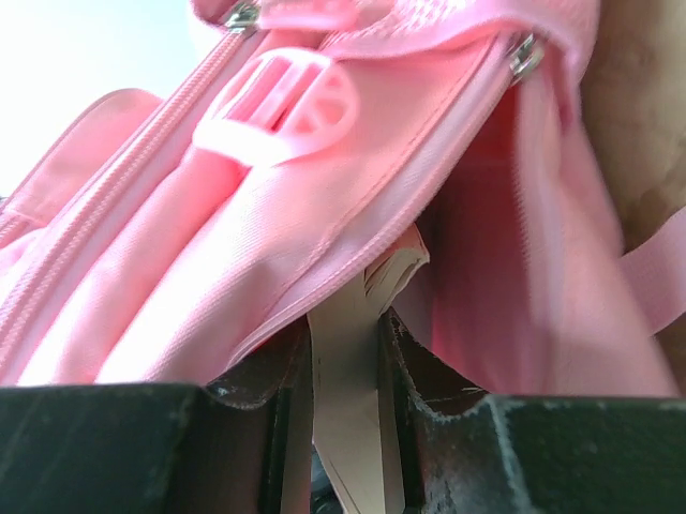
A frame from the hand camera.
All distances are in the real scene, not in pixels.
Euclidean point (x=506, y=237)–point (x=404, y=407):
0.071 metres
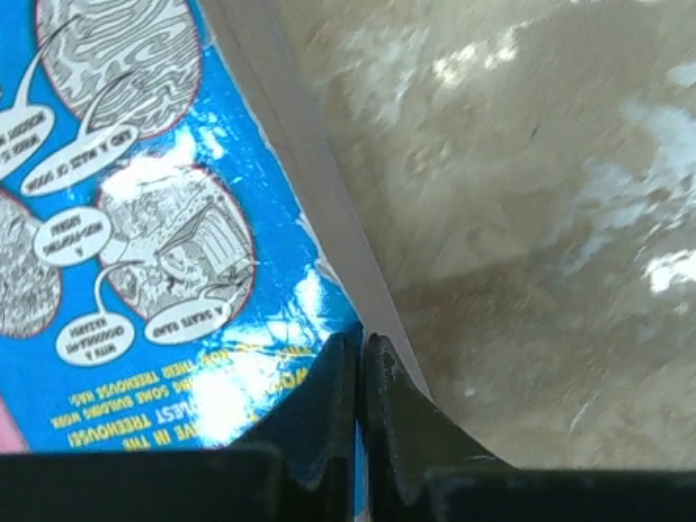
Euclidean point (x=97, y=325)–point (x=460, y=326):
0.098 metres
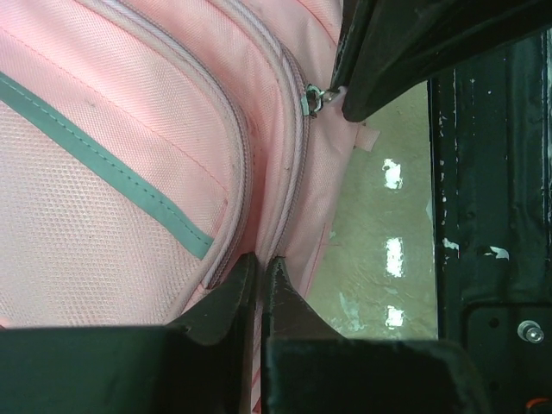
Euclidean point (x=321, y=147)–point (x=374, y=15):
0.055 metres
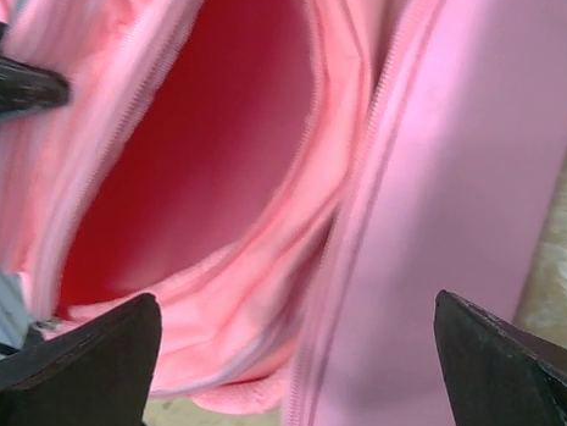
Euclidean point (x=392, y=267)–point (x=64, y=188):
0.121 metres
